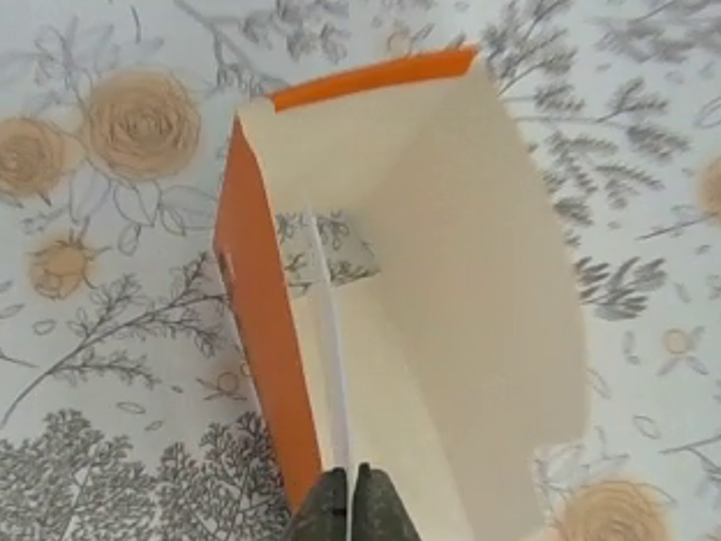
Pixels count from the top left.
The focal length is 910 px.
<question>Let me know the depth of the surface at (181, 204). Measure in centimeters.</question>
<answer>31.5</answer>
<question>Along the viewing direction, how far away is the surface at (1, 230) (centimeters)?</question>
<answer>30.4</answer>
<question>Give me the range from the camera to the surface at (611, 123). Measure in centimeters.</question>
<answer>34.8</answer>
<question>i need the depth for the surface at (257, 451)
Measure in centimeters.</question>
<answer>30.3</answer>
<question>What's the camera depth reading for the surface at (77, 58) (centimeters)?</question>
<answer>32.0</answer>
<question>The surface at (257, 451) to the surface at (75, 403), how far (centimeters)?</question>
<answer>6.2</answer>
